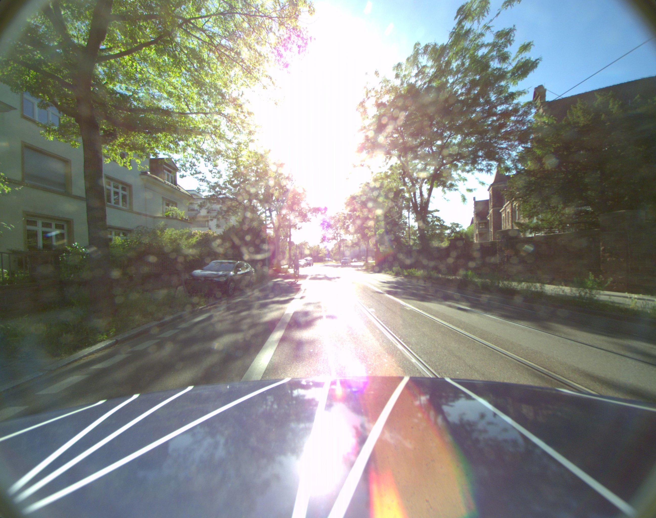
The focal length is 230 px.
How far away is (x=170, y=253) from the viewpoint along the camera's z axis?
14.1 metres

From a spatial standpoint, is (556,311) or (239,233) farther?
(239,233)

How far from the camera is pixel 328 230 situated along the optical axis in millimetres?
71060

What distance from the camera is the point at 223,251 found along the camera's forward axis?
2753 cm

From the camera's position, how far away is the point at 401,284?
1412cm

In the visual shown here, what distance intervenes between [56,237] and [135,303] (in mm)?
10852

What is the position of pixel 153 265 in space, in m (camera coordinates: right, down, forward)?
(-10.43, 0.22, 13.64)

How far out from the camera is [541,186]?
516 inches

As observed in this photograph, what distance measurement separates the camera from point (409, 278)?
1710 centimetres

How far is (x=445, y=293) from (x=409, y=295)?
204 centimetres

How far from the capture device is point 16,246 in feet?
33.3

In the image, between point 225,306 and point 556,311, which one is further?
point 225,306

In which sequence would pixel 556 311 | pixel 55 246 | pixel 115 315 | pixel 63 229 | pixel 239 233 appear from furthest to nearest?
pixel 239 233 → pixel 63 229 → pixel 55 246 → pixel 556 311 → pixel 115 315

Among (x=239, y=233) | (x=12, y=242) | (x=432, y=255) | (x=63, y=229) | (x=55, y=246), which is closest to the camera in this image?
(x=12, y=242)

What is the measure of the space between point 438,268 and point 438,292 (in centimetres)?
1023

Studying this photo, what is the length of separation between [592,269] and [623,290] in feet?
3.86

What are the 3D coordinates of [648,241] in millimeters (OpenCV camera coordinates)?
(10025, -621, 7240)

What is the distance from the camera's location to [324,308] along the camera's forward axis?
783 centimetres

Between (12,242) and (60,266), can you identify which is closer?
(60,266)

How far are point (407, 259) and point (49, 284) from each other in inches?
1047

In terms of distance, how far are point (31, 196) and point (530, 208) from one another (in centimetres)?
2910

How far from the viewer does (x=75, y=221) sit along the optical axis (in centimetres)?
1260

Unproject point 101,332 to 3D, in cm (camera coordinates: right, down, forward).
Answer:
(-490, 152, 495)
